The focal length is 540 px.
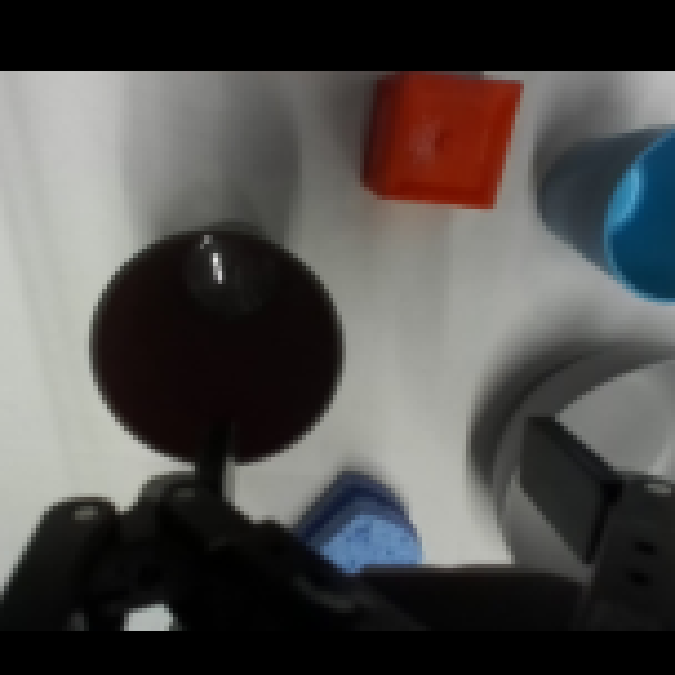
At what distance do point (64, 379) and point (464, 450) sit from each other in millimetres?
267

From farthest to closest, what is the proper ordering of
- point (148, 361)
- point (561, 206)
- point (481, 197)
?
point (561, 206) > point (481, 197) > point (148, 361)

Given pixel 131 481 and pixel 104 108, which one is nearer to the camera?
pixel 104 108

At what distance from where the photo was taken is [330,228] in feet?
1.027

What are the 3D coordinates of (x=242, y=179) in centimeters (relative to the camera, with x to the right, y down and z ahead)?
(-5.4, -8.8, 29.9)

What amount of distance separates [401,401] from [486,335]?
0.067 m

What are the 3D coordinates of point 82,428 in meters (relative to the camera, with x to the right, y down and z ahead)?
(-0.167, 0.060, 0.336)

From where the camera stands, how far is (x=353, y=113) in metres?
0.295

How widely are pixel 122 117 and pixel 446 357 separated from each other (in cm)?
23.4

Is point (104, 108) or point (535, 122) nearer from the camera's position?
point (104, 108)

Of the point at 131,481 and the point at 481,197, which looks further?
the point at 131,481

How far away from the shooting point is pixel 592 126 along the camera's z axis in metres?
0.312

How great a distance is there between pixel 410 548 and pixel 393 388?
10.3 centimetres

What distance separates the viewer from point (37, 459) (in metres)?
0.339

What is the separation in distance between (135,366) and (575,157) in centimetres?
24.4

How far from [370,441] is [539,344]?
124mm

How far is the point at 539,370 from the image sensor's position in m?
0.358

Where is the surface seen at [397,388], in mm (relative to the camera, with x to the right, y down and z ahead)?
(38, 33, 351)

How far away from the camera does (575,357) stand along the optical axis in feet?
1.172

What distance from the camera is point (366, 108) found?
29.5cm

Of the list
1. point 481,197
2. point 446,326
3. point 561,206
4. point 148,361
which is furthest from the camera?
point 446,326

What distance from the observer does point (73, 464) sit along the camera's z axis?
0.343 meters

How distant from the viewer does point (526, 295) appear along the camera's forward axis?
13.37 inches
